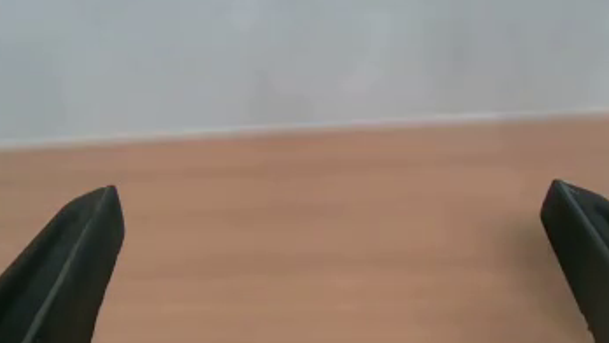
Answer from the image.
distance from camera to the point at (350, 25), in inches?
31.6 inches

How far back from the lens is the point at (343, 184), in inches?
28.8 inches

Looking from the camera, how much further away is the point at (245, 186) than the point at (506, 230), in inches?
4.3 inches

From the camera, how far is the point at (389, 135), in inches?
33.1 inches

